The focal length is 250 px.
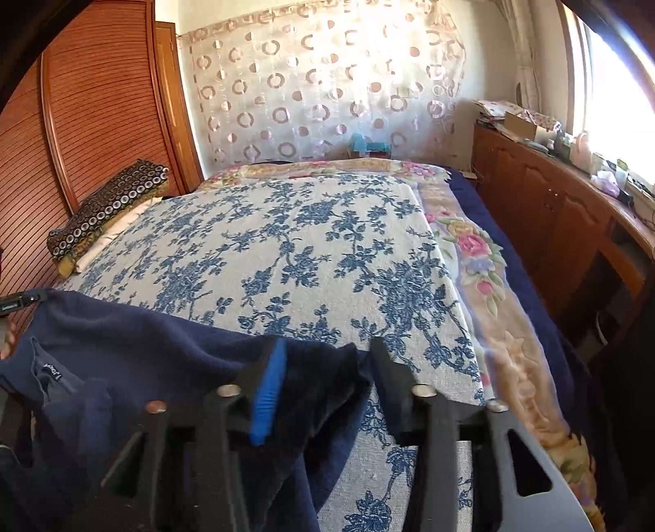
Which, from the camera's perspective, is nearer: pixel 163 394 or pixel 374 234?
pixel 163 394

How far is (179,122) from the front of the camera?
164.7cm

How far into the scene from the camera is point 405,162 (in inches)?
49.83

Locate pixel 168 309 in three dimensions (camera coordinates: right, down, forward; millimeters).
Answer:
(-138, 26, 192)

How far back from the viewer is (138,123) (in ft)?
2.649

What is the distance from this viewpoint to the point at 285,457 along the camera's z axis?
0.305 ft

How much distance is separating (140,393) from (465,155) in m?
2.296

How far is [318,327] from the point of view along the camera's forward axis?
0.565 ft

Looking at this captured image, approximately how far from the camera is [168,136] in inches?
41.56

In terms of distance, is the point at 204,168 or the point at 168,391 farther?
the point at 204,168

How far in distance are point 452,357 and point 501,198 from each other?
164.6 centimetres

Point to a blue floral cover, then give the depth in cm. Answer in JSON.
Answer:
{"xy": [307, 245], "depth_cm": 24.4}

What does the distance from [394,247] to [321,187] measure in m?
0.167

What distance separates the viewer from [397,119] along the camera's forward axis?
5.402 feet

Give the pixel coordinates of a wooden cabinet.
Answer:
[553, 204]

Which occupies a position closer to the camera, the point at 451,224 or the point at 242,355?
the point at 242,355

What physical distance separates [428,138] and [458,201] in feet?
3.907

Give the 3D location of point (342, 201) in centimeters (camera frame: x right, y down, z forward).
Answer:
(1.9, -9.8, 30.9)

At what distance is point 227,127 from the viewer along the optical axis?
72.87 inches
